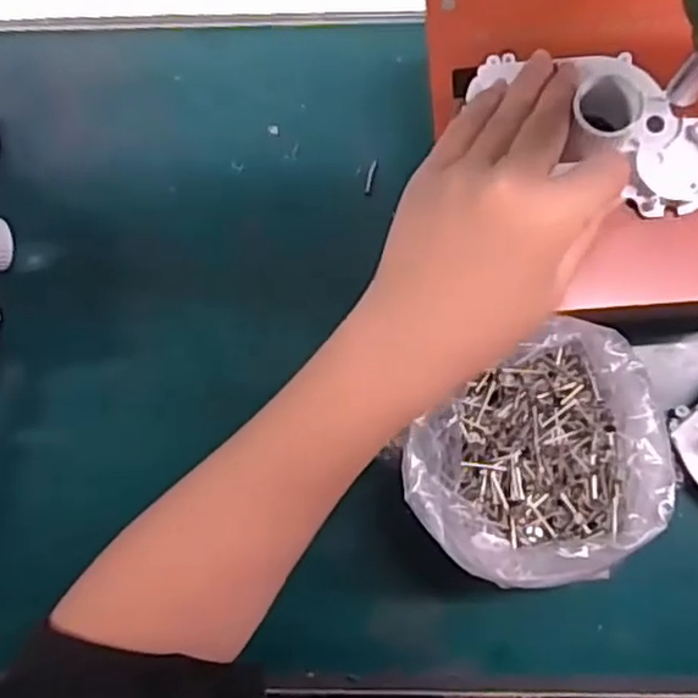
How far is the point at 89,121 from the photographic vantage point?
1.406 feet

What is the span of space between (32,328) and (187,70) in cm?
16.2

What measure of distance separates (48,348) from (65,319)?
1.8 cm

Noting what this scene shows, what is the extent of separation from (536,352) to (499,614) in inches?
5.51

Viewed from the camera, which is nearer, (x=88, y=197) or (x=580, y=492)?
(x=580, y=492)

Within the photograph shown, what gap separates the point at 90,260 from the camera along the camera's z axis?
0.42m

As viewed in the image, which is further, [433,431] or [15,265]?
[15,265]

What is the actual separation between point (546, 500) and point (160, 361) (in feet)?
0.72

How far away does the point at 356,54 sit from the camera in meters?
0.41

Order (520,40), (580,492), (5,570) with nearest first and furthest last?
(580,492) → (520,40) → (5,570)

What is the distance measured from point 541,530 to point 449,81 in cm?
19.7

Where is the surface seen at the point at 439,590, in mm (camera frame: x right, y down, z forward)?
(46, 120, 365)

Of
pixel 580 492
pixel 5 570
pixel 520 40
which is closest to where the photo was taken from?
pixel 580 492

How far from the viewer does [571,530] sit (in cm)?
29.7

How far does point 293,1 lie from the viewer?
1.805ft

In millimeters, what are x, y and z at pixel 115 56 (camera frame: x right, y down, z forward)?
(-125, -157, 428)

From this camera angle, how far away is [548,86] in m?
0.31

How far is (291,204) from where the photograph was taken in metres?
0.41

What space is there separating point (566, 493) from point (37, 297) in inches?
11.65

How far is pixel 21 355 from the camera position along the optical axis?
1.368 feet

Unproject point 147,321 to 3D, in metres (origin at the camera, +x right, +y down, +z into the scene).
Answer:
(-0.108, -0.014, 0.416)

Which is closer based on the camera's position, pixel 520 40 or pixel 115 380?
pixel 520 40

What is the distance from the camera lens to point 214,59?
417 mm
